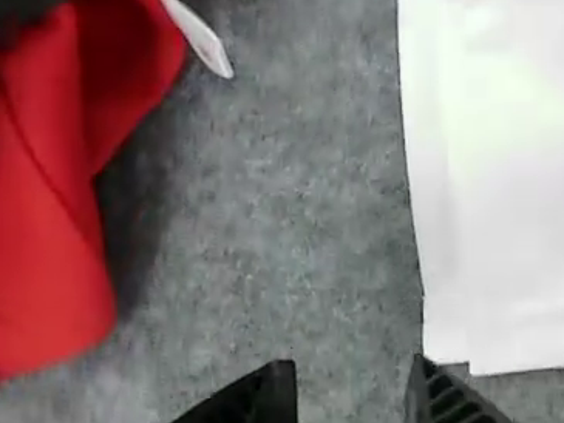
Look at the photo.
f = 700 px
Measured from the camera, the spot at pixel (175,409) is 6.4 inches away.
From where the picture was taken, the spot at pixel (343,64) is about 6.1 inches away.
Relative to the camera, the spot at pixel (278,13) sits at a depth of 6.1 inches.
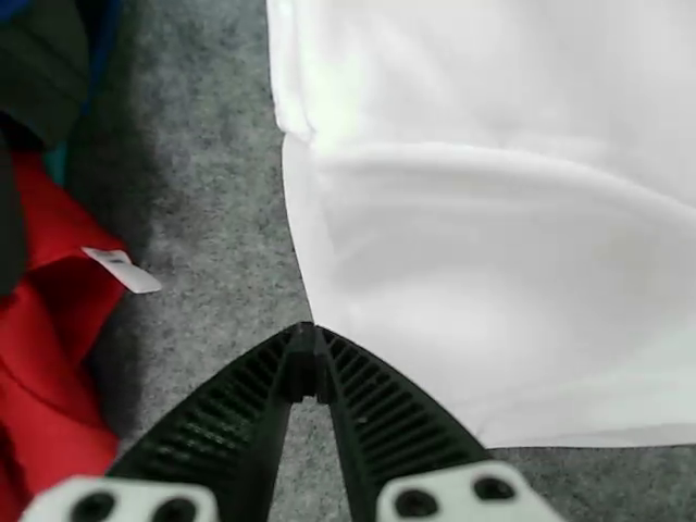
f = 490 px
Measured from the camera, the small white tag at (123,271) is 4.9 inches away.
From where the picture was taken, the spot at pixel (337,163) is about 5.4 inches away.
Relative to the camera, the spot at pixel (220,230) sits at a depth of 5.8 inches.
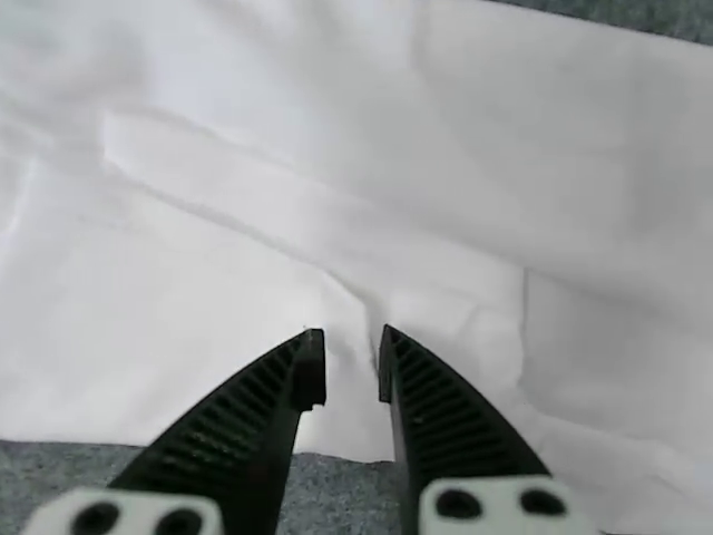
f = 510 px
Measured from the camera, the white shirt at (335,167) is 5.4 inches away.
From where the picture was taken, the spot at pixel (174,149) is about 5.3 inches away.
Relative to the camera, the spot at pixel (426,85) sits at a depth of 5.2 inches.
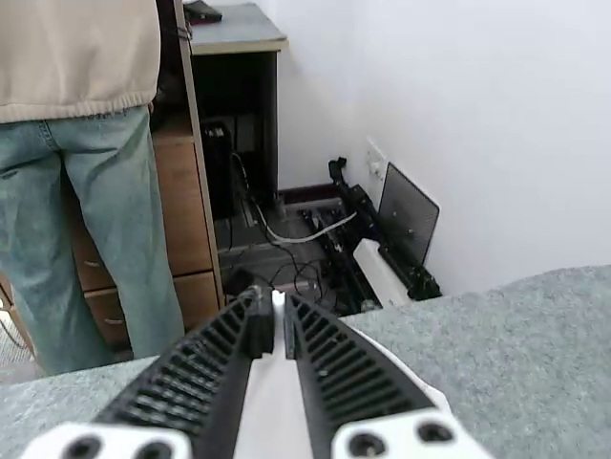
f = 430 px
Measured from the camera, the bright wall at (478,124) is 39.0 inches away.
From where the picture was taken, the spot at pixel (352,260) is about 63.3 inches away.
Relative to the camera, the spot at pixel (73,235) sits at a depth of 41.2 inches.
